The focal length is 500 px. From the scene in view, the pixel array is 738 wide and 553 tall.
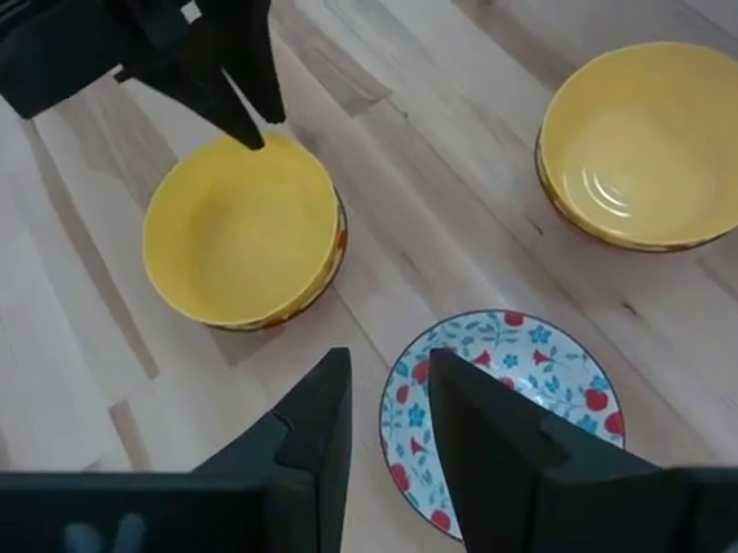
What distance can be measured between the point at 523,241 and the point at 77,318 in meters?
0.327

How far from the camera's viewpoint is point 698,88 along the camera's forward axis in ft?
0.969

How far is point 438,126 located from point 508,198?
0.079 m

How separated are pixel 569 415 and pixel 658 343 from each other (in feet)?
0.275

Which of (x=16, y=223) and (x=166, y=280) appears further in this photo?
(x=16, y=223)

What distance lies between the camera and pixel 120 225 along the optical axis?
0.381m

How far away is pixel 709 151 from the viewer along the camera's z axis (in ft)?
1.002

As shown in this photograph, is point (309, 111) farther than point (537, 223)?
Yes

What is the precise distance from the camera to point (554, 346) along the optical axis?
275mm

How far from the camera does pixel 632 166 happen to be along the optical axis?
1.051ft

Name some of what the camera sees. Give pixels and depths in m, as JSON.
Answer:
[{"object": "floral mini bowl", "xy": [540, 363], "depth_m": 0.288}]

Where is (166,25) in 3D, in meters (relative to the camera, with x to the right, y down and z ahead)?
(-0.091, -0.113, 0.218)

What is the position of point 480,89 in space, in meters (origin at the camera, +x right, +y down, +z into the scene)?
(0.085, -0.145, 0.390)

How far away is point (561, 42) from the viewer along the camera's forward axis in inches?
15.63

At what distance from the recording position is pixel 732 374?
1.006 feet

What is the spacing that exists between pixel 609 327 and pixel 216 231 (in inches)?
10.32

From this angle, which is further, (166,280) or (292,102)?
(292,102)

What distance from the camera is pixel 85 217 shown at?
386 mm
